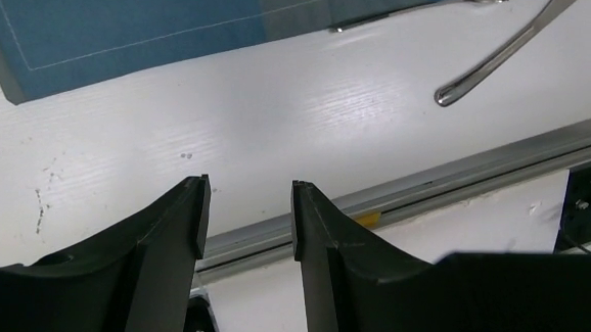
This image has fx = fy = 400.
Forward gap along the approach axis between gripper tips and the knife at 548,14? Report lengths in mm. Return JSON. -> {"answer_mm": 240}
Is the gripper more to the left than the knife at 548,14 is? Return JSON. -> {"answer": true}
